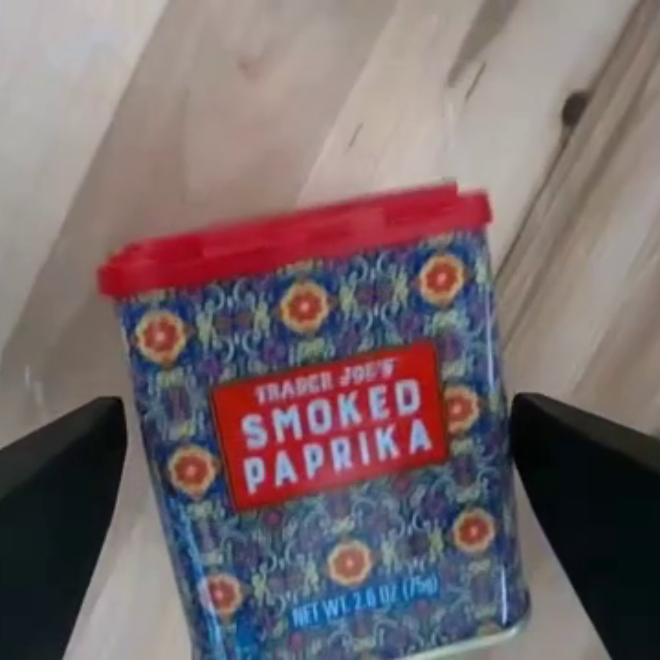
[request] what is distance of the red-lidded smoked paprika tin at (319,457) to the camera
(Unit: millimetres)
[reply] 94
